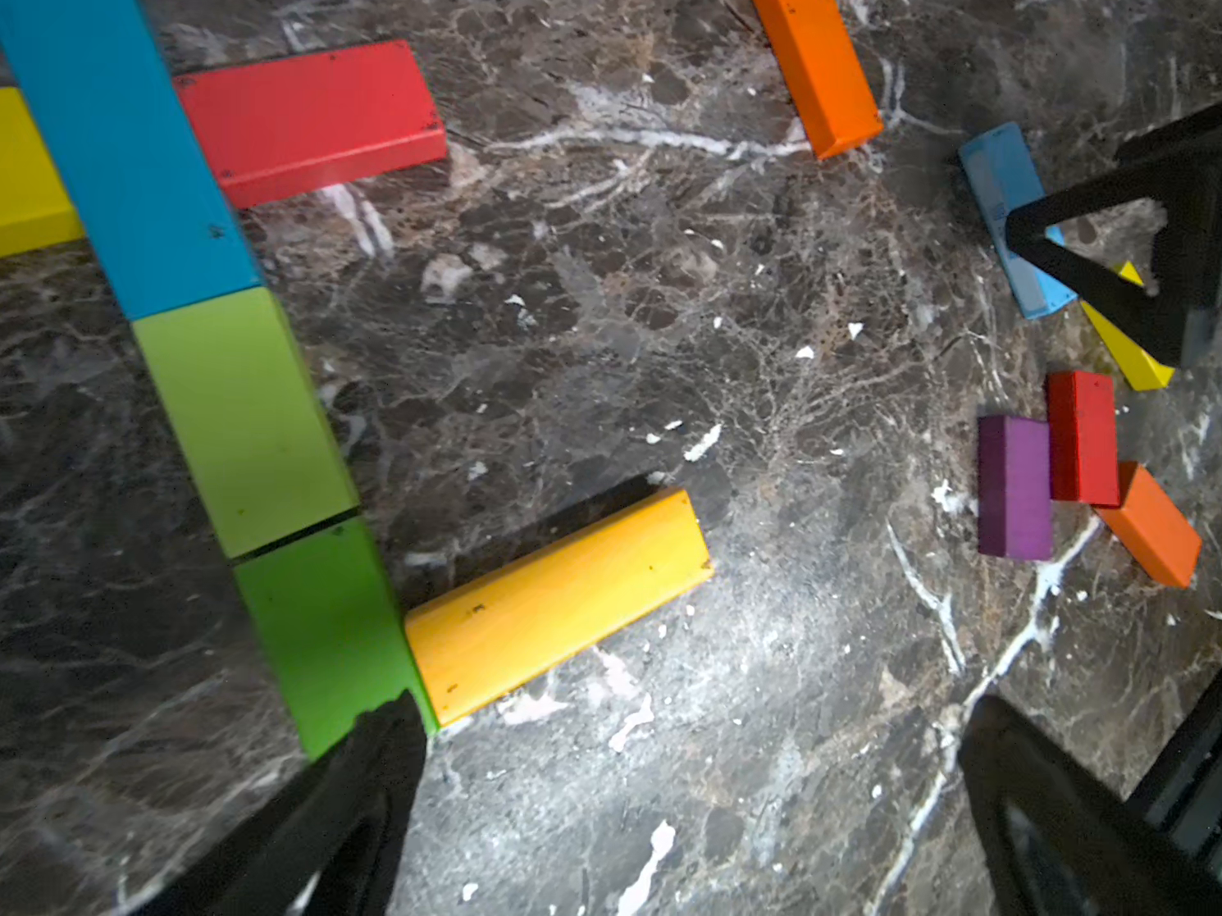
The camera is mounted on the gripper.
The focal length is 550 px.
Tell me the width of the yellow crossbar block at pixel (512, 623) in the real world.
3.1cm, roughly.
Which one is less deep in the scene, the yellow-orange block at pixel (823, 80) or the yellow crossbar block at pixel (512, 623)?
the yellow crossbar block
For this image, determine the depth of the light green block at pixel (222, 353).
Estimated at 14.1cm.
